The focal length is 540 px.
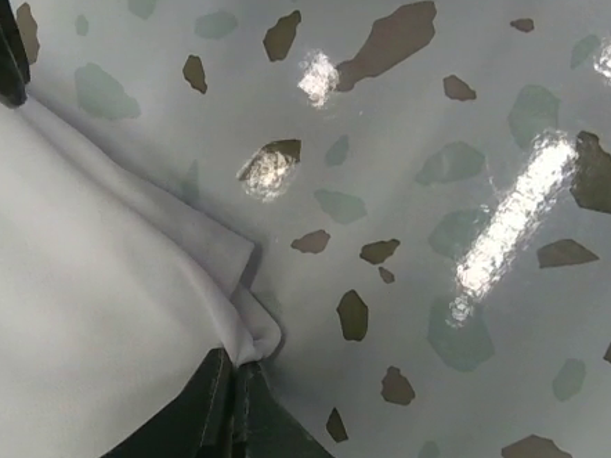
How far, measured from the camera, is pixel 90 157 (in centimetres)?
14.6

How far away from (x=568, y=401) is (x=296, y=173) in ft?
0.302

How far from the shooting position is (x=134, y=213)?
0.472 feet

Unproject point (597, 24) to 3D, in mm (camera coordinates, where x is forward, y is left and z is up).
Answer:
(133, -67, 47)

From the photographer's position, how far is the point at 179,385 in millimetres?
146

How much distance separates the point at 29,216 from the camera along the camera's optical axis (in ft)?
0.478

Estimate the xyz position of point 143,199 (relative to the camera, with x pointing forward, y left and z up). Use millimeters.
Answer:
(145, 44, 8)

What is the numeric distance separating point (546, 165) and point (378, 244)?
4.5 cm

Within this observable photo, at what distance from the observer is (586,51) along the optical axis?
0.439 ft

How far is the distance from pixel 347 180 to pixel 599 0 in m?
0.070

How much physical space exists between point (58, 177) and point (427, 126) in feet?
0.324

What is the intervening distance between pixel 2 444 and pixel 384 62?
0.509 feet

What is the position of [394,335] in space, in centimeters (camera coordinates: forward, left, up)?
(14.5, -2.4, -2.9)

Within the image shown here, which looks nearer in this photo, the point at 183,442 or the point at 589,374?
the point at 183,442

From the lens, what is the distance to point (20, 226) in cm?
14.7

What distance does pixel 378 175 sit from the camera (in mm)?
143

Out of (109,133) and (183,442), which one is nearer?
(183,442)

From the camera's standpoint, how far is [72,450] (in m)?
0.150

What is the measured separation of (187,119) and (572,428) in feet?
0.429

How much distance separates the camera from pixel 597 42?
13.3 cm
